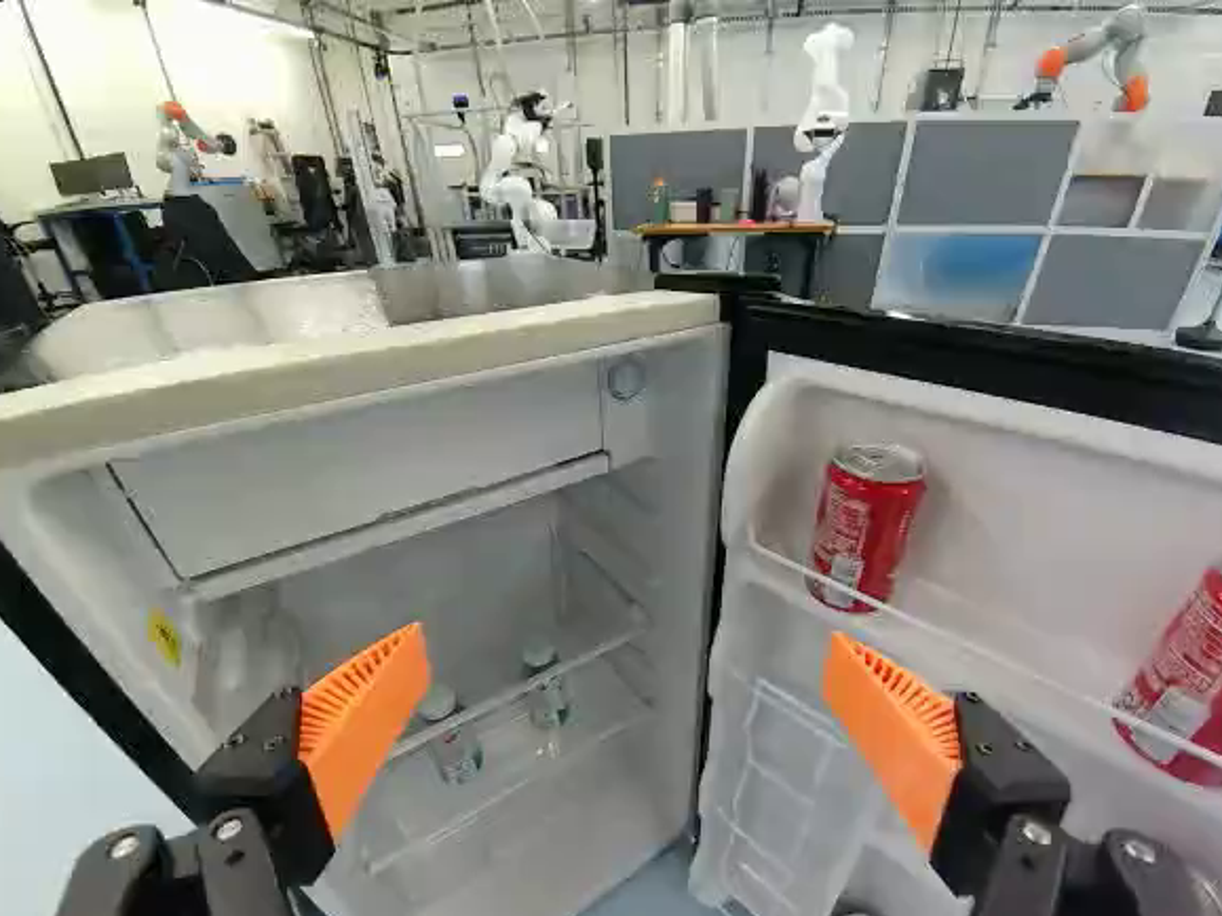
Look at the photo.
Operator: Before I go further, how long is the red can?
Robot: 0.107 m
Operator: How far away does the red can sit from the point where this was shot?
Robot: 0.298 m
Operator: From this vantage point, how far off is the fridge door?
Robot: 0.286 m
